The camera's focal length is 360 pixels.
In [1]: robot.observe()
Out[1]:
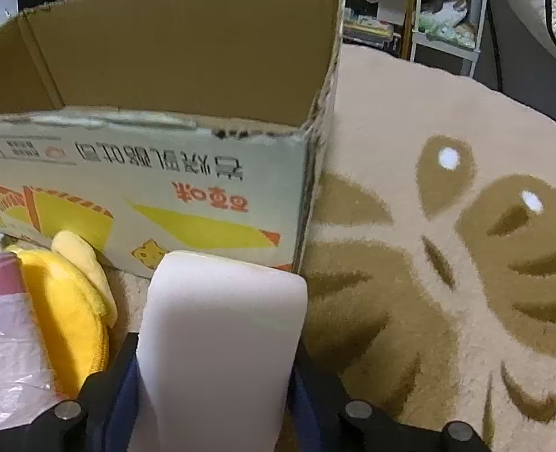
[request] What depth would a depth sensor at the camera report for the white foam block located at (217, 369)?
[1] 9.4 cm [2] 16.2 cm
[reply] 1
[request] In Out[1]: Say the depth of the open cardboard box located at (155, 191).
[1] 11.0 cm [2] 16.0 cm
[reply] 1
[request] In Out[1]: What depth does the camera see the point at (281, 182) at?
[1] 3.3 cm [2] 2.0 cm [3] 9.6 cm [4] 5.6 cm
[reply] 3
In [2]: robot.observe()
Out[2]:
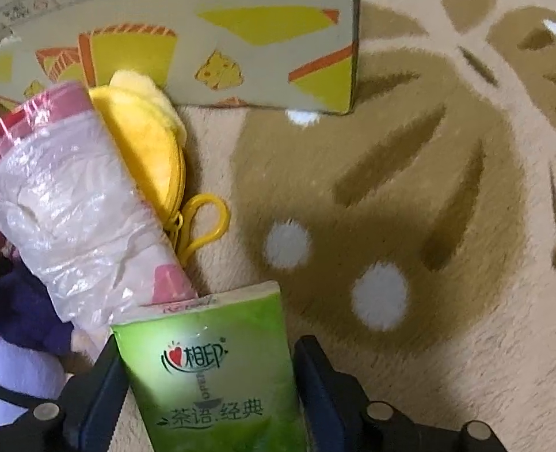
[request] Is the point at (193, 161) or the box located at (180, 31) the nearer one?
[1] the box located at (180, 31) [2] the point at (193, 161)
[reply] 1
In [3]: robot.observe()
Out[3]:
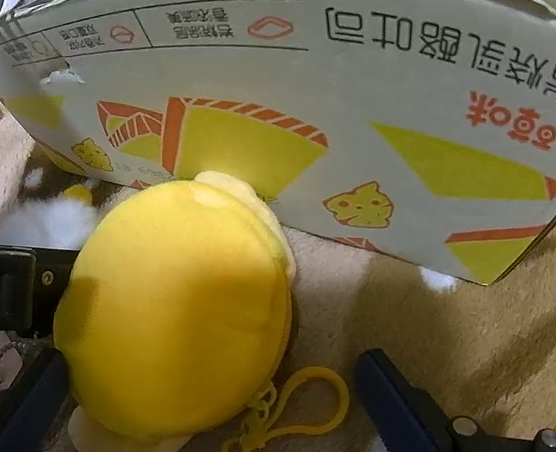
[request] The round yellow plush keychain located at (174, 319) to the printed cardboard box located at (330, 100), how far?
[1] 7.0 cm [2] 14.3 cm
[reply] 1
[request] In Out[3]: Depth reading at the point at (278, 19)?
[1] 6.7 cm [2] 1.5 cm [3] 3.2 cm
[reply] 1
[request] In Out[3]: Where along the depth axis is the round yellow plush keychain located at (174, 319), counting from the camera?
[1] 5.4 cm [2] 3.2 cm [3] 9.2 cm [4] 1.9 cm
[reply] 3
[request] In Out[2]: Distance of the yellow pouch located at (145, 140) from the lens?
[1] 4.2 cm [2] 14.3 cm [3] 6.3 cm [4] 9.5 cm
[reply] 2
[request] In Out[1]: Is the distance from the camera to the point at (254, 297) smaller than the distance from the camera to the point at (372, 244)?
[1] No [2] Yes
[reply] 2
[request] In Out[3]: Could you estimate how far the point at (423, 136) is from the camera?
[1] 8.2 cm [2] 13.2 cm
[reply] 1
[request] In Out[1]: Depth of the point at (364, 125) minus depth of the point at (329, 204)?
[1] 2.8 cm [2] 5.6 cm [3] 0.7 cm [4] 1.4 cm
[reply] 2
